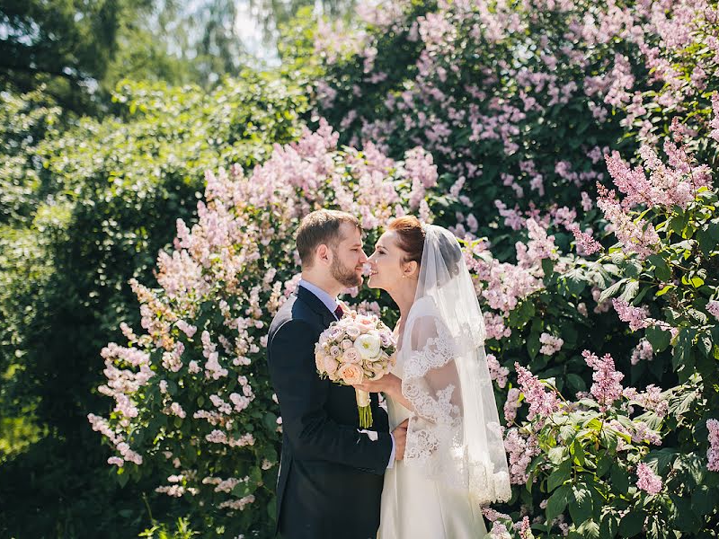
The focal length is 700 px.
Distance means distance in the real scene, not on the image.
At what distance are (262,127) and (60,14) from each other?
913 centimetres

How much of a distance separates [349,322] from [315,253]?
1.67ft

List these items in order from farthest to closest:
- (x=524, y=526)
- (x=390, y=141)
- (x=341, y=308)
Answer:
(x=390, y=141), (x=341, y=308), (x=524, y=526)

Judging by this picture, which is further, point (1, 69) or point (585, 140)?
point (1, 69)

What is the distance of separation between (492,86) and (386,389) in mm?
4235

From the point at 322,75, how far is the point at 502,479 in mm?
5679

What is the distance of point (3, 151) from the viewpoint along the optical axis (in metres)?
11.0

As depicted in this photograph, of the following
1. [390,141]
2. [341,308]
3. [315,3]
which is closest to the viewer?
[341,308]

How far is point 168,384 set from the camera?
4.32m

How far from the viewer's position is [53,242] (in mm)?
7225

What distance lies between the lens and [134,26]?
626 inches

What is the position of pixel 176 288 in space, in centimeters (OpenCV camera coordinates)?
(-122, 13, 469)

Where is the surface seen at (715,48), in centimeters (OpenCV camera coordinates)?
(220, -136, 428)

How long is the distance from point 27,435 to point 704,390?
802 centimetres

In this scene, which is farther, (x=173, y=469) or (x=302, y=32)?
(x=302, y=32)

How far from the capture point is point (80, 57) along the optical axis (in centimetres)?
1464

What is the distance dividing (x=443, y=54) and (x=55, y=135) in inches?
215

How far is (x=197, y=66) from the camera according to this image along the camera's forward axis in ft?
71.8

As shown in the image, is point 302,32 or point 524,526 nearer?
point 524,526

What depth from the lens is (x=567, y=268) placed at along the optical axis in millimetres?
4197

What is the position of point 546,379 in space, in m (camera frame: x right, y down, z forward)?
(0.98, 0.58, 3.64)

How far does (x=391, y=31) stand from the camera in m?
7.83

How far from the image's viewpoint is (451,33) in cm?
675
